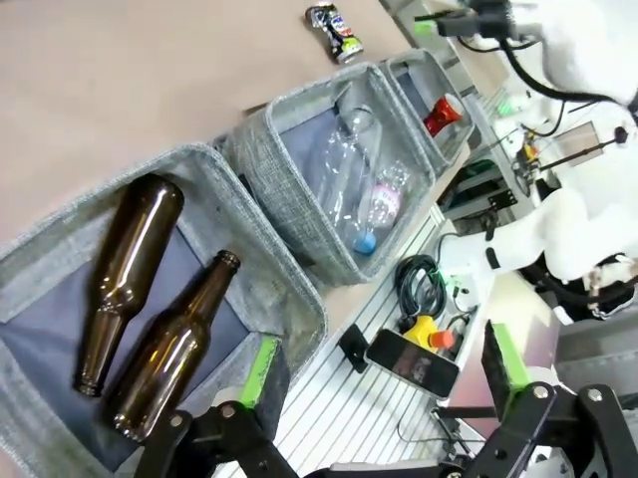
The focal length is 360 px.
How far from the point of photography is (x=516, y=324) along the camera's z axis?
3.139 feet

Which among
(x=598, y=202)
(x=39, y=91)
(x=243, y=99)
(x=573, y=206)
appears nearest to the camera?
(x=39, y=91)

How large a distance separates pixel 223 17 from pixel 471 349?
2.886ft

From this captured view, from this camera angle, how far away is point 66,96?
0.29m

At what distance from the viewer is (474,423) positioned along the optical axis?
708 millimetres

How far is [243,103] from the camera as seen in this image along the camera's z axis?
1.465 ft

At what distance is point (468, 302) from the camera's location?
2.943 feet

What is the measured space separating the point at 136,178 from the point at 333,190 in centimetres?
29.4

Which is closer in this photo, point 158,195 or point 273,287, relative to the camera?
point 158,195

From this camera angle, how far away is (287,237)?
377 mm

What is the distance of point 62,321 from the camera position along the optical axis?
0.814ft

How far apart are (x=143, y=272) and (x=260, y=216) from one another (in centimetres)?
11.5

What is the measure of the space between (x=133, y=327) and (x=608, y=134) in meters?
2.77

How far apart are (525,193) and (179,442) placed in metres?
1.91

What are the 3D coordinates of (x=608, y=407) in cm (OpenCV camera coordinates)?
(8.2, 4.7, 7.1)

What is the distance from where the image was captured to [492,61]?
193.6cm

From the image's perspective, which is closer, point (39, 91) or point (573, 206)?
point (39, 91)

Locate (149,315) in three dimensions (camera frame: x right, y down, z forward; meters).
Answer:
(-0.158, 0.065, 0.305)

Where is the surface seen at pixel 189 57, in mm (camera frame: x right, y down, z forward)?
(-168, -243, 405)

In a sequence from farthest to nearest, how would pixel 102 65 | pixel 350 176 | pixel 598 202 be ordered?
pixel 598 202, pixel 350 176, pixel 102 65

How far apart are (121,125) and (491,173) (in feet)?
7.49

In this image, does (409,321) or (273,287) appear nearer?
(273,287)

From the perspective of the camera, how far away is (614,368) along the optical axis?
2226mm
